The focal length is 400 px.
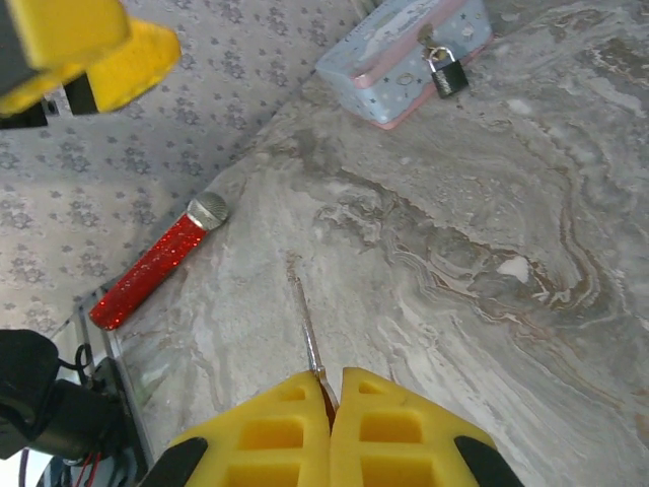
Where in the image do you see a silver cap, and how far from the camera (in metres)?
(209, 210), 0.516 metres

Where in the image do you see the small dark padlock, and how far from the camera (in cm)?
(446, 73), 42.2 cm

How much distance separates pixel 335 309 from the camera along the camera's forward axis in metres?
0.336

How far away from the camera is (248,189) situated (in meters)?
0.569

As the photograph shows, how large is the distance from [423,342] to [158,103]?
1.883ft

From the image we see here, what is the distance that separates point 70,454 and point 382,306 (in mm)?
325

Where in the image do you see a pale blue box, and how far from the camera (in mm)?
[404, 41], 410 mm

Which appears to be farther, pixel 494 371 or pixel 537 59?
pixel 537 59

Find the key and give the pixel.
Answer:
[307, 323]

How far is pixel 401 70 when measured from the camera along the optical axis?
0.424 m

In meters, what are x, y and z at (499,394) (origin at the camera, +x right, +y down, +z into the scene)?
(0.100, 0.086, 0.226)

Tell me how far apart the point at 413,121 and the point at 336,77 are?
105mm

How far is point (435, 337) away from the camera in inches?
10.62

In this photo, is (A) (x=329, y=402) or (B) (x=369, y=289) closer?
(A) (x=329, y=402)

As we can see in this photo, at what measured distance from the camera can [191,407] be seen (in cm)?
36.1

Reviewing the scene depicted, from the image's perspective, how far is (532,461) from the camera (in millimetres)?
198

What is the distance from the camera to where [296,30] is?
2.385ft

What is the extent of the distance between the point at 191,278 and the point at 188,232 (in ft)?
0.202

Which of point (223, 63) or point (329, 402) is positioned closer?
point (329, 402)

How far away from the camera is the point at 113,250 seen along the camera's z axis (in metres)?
0.655

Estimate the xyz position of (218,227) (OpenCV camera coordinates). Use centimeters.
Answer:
(-14.8, -2.2, 54.7)
